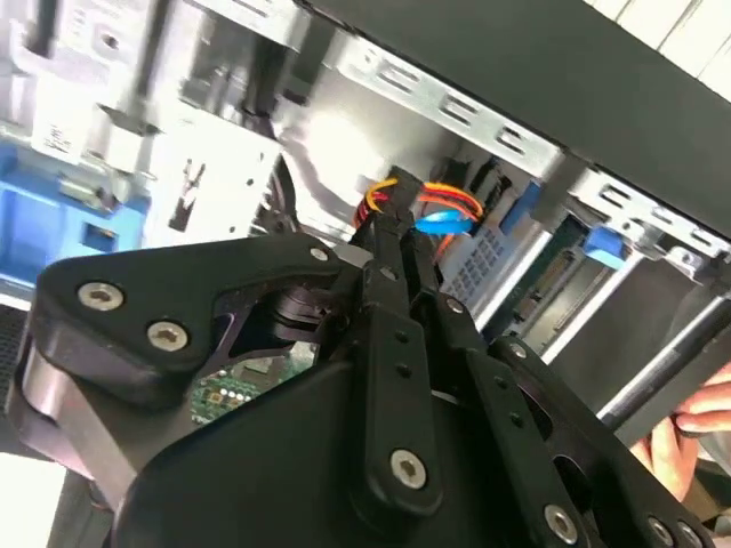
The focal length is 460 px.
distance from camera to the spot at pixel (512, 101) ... 14 cm
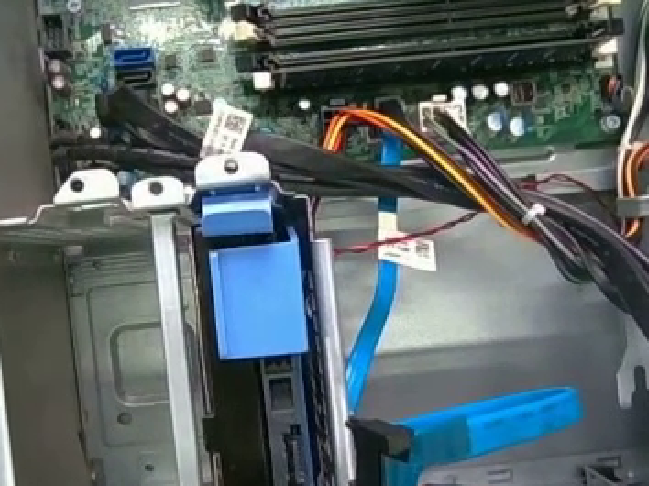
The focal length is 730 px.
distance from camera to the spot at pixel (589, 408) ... 34 cm
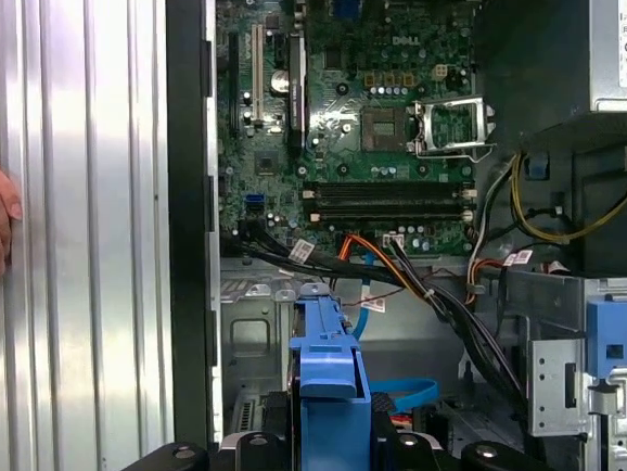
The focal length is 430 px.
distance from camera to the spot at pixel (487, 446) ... 11 cm
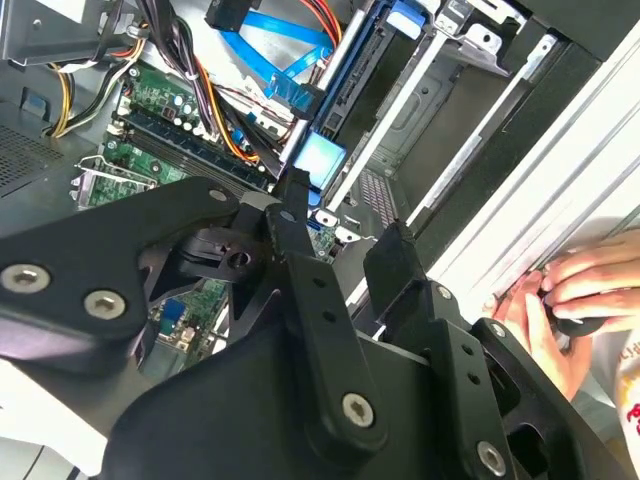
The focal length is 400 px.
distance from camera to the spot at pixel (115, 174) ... 37 cm
